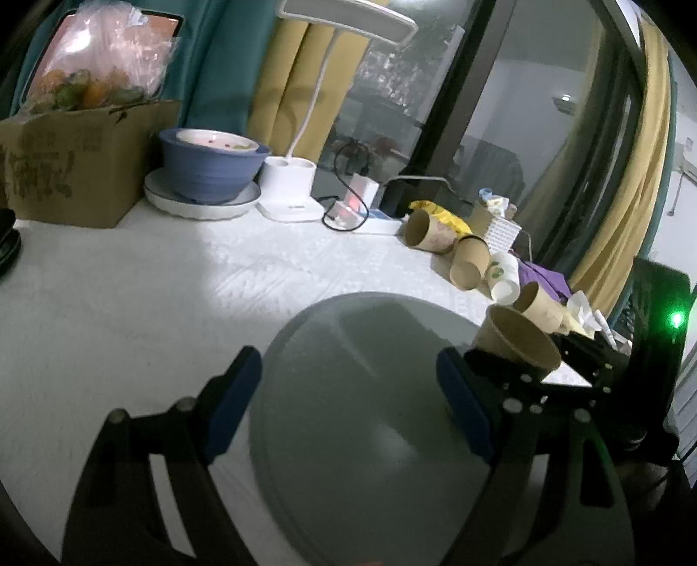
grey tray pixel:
(349, 435)
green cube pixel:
not found
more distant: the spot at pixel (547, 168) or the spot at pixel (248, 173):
the spot at pixel (547, 168)
